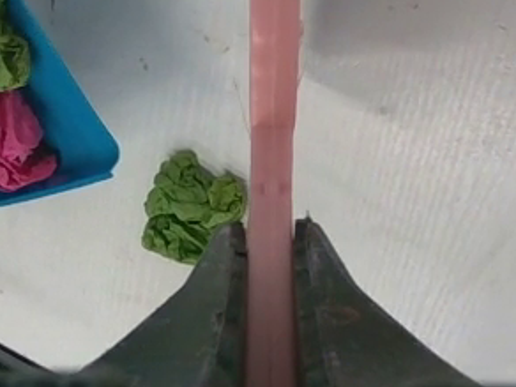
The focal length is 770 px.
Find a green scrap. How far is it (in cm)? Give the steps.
Position in the image: (198, 200)
Endpoints: (168, 257), (211, 172)
Size in pixels = √((211 − 168)² + (257 − 172)²) = 95 px
Real size ≈ 4.5 cm
Depth = focal length × real size ÷ size in pixels = 770 × 4.5 ÷ 95 = 36.5 cm
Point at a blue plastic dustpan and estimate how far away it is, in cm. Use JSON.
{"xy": [78, 138], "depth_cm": 29.6}
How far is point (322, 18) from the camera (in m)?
0.294
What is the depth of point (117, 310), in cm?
40.6
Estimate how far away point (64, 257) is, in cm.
40.9
